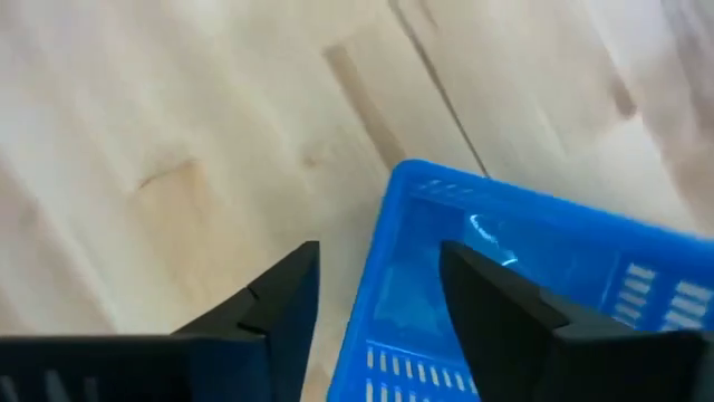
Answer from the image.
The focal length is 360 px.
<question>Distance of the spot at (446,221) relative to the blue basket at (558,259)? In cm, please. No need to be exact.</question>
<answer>Roughly 6 cm in a straight line.</answer>
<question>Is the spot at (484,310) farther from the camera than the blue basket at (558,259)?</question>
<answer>No</answer>
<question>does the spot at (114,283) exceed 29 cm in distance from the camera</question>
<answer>No</answer>
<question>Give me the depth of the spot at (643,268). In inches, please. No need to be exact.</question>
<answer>Depth: 7 in.</answer>
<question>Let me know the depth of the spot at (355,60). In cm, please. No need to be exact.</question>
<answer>The camera is 19 cm from the spot at (355,60).</answer>
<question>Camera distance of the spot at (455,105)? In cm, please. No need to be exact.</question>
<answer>It's 19 cm away.</answer>
